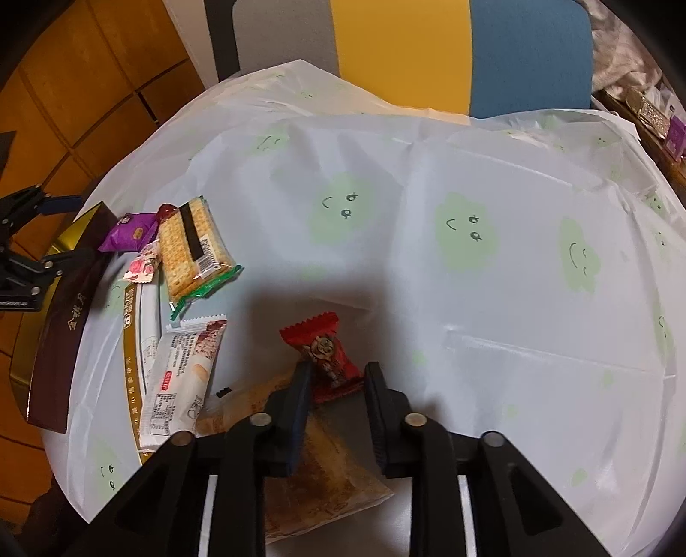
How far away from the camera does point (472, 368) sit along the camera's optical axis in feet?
0.396

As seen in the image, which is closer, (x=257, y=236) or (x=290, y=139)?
(x=257, y=236)

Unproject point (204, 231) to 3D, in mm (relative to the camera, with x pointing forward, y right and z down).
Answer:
(175, -98, -53)

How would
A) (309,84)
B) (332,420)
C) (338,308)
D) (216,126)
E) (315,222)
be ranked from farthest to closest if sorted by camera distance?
(309,84) > (216,126) > (315,222) > (338,308) > (332,420)

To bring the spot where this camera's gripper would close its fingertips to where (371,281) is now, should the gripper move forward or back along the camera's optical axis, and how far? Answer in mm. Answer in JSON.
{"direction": "forward", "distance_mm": 24}

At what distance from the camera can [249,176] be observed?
220 mm

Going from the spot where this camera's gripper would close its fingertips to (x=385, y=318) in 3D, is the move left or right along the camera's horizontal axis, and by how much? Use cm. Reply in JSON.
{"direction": "right", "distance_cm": 2.6}

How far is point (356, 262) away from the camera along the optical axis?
6.29 inches

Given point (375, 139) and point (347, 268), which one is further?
point (375, 139)

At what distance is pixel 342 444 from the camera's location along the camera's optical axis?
0.112 m

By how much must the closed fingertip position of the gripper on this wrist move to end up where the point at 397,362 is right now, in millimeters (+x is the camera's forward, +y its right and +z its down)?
(1, 31, -6)

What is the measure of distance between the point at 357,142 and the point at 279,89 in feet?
1.283

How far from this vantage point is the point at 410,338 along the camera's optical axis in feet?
0.440

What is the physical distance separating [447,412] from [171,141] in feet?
1.841

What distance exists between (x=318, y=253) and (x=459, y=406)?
0.123 meters

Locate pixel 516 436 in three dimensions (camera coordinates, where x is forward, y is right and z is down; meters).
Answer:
(0.099, 0.093, 0.069)

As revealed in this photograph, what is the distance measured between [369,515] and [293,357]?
95 mm

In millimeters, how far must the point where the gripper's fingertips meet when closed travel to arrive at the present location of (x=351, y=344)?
19

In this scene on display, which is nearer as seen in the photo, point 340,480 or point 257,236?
point 340,480

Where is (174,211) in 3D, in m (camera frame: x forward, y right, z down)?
(0.194, -0.143, -0.081)

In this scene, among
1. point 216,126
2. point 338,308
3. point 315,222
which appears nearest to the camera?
point 338,308

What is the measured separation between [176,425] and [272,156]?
0.242 meters

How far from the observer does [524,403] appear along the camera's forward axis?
4.14 inches

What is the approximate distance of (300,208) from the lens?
0.188 m

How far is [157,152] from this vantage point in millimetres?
350

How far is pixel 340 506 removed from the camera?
8.9 centimetres

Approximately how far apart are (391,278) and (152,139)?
646mm
